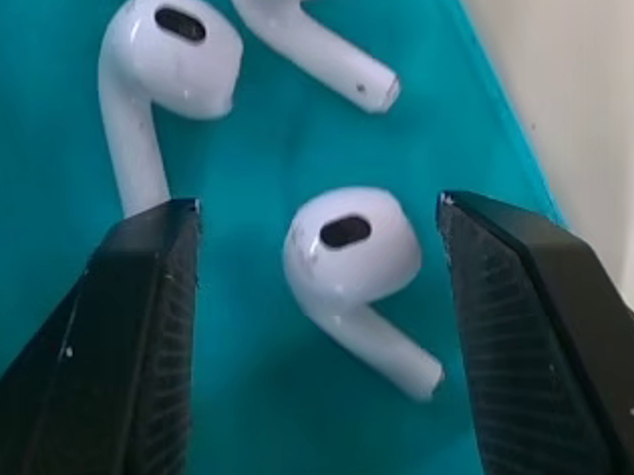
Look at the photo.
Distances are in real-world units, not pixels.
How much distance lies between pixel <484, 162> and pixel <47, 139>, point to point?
67 mm
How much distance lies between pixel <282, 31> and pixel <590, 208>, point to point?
59 mm
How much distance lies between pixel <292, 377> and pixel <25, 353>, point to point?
62 mm
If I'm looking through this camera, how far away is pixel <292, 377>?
125 mm
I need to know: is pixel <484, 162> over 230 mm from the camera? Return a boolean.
False
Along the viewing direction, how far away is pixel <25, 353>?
68 mm
